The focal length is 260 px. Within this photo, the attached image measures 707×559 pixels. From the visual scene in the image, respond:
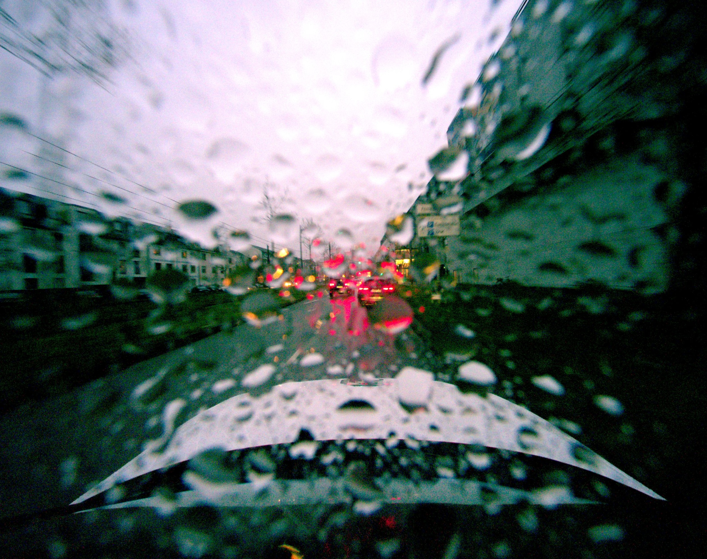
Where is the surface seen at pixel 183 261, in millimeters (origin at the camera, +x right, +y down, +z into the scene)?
(-37367, -3572, 56633)

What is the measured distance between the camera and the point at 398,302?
40.4 ft

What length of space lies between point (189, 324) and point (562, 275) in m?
22.9

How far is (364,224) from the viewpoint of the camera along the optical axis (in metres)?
12.5

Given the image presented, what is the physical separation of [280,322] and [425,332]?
511cm

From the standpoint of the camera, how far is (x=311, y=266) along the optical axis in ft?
101

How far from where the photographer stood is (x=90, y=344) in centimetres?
609

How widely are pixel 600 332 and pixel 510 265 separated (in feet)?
74.1

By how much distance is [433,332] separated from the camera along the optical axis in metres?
6.58

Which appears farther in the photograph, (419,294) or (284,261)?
(284,261)

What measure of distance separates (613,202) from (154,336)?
22236mm

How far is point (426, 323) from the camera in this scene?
7.79 meters

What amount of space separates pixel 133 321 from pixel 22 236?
1419 inches

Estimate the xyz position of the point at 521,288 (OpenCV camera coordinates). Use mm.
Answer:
(13791, 870, 22388)

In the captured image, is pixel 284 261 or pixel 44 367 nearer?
pixel 44 367

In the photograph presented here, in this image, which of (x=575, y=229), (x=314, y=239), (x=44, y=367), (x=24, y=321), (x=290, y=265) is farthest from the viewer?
(x=290, y=265)

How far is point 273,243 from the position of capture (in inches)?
709

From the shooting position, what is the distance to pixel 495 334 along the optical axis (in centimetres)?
584

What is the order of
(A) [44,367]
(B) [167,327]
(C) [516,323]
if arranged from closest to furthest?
1. (A) [44,367]
2. (C) [516,323]
3. (B) [167,327]

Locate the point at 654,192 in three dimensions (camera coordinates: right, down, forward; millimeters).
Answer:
(14562, -4127, 13008)

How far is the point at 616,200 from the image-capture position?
1498 cm

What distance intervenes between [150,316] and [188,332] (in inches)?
241

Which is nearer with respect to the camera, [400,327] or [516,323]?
[516,323]
